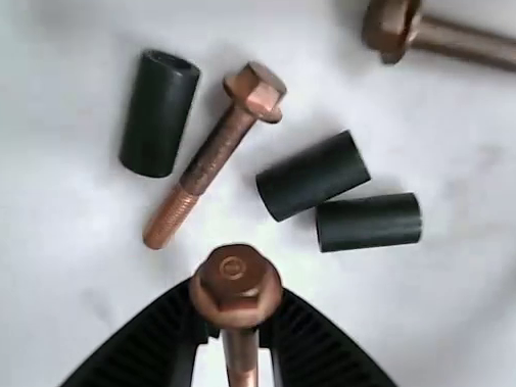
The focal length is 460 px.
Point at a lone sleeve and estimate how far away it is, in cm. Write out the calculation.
Position in the image: (158, 111)
Opposite edges: (128, 106), (185, 123)
Apparent size = √((185 − 128)² + (123 − 106)²) = 59 px
Physical size ≈ 1.7 cm
Depth = focal length × physical size ÷ apparent size = 460 × 1.7 ÷ 59 = 13.3 cm
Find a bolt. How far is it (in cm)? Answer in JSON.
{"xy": [233, 290], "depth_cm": 10.9}
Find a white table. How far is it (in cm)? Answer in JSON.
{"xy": [20, 284], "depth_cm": 19.5}
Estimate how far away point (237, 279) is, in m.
0.11
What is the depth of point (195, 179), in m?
0.16
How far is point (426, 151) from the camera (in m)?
0.16
